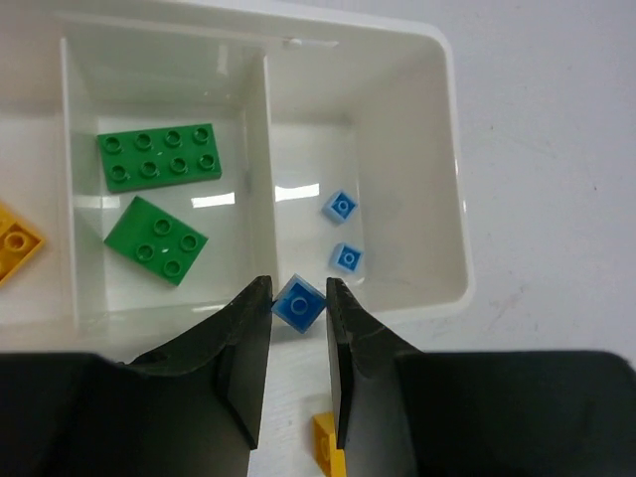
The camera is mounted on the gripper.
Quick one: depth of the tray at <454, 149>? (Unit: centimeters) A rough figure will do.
19 cm.
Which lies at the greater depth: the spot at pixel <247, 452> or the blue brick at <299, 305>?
The blue brick at <299, 305>.
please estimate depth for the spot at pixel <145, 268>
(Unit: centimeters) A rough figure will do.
22 cm.
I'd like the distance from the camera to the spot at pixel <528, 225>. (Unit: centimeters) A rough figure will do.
32 cm.
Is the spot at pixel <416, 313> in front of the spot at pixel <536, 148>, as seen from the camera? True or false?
True.
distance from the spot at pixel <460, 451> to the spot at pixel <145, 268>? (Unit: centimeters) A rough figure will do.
22 cm.
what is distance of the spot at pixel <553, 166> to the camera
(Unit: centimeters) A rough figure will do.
34 cm.
